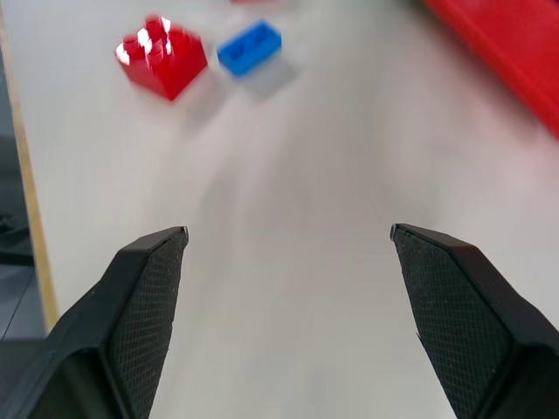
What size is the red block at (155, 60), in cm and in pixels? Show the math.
True size ≈ 3.7 cm
Endpoints: (135, 82), (185, 31)
Size in pixels = √((185 − 135)² + (82 − 31)²) = 71 px
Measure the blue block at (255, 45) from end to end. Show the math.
True size ≈ 3.4 cm
Endpoints: (224, 65), (277, 32)
Size in pixels = √((277 − 224)² + (65 − 32)²) = 62 px
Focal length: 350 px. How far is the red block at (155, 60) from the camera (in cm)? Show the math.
Depth = focal length × true size / size in pixels = 350 × 3.7 / 71 = 18.2 cm
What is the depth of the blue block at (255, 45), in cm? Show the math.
Depth = focal length × true size / size in pixels = 350 × 3.4 / 62 = 19.2 cm
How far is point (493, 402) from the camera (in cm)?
6.1
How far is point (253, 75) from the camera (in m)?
0.192
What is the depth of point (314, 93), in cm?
18.7
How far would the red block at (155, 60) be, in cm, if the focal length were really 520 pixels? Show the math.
Depth = focal length × true size / size in pixels = 520 × 3.7 / 71 = 27.1 cm
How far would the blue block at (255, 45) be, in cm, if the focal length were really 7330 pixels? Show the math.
Depth = focal length × true size / size in pixels = 7330 × 3.4 / 62 = 402.0 cm
